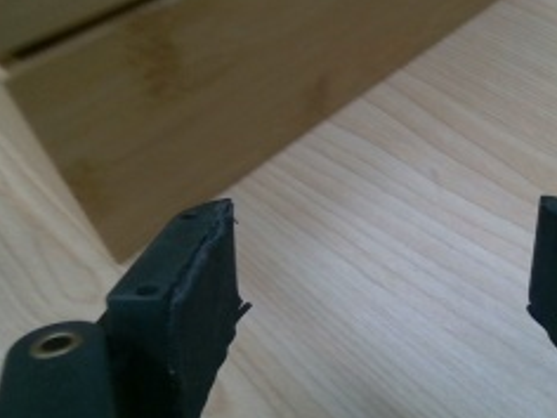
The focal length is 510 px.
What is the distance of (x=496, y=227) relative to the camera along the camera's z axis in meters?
0.162

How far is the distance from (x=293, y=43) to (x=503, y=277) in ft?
0.314

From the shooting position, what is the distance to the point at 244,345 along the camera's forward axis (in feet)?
0.479

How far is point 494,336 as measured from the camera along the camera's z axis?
0.142 meters

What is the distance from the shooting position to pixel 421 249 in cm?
16.0

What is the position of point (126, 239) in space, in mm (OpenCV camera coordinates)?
(-44, 9, 156)

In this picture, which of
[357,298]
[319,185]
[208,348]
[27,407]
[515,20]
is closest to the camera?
[27,407]

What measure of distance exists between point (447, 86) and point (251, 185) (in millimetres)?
91

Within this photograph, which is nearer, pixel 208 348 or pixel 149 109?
pixel 208 348

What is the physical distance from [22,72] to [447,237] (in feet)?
0.405

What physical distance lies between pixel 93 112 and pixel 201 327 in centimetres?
6.4

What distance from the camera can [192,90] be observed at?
136mm

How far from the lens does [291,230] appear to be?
166 millimetres

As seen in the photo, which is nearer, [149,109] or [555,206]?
[555,206]

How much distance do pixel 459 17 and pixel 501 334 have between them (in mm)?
140

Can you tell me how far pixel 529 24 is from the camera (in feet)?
0.727

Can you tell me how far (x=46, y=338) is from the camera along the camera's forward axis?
0.069 m

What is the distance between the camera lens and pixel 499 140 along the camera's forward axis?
7.21 inches

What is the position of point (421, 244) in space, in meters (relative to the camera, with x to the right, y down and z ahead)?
(0.046, 0.011, 0.160)

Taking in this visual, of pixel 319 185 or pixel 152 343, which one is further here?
pixel 319 185

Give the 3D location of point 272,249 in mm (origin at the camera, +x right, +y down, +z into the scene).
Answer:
(-1, 12, 163)

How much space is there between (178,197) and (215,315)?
80mm

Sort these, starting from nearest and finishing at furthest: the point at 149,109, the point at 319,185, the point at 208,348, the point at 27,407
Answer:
the point at 27,407 → the point at 208,348 → the point at 149,109 → the point at 319,185
